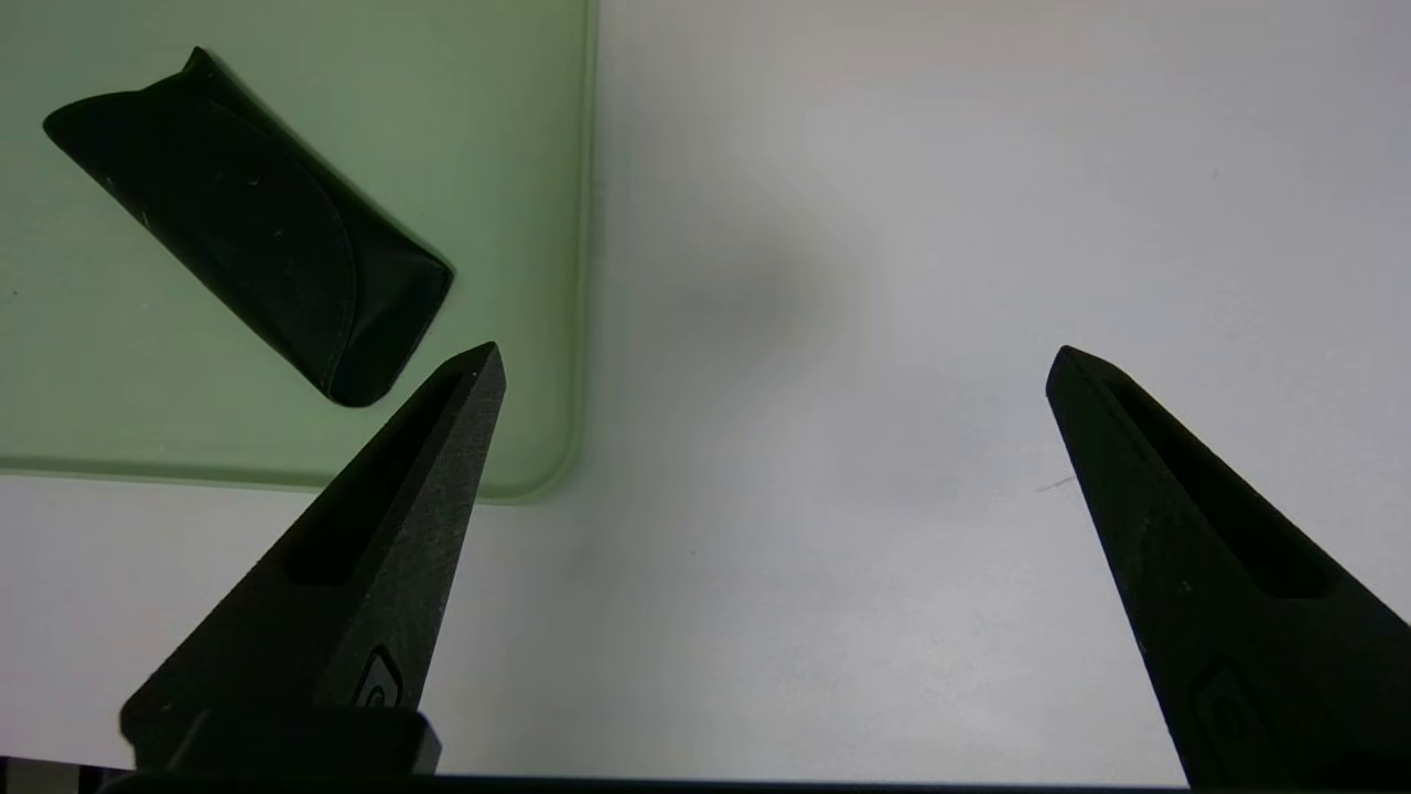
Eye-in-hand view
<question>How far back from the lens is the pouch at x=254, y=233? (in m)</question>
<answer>0.290m</answer>
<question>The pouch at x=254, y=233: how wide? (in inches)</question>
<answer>2.8in</answer>
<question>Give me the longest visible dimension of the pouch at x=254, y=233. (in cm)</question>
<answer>16.3cm</answer>
